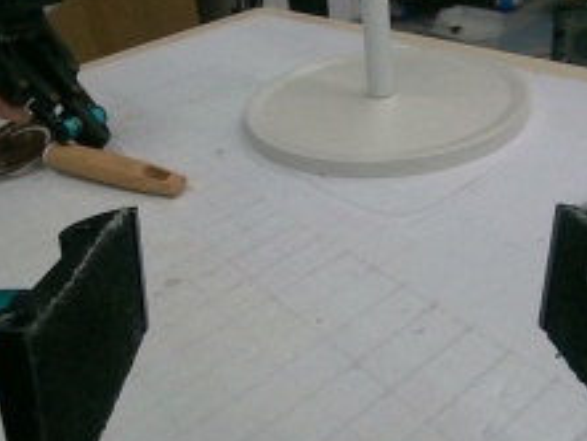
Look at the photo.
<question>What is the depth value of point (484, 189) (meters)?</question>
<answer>Its depth is about 0.329 meters.</answer>
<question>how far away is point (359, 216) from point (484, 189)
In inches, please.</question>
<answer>approx 2.9 inches</answer>
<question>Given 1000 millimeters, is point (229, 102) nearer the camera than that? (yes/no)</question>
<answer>Yes</answer>
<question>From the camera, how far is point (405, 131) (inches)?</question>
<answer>Estimated at 14.9 inches.</answer>
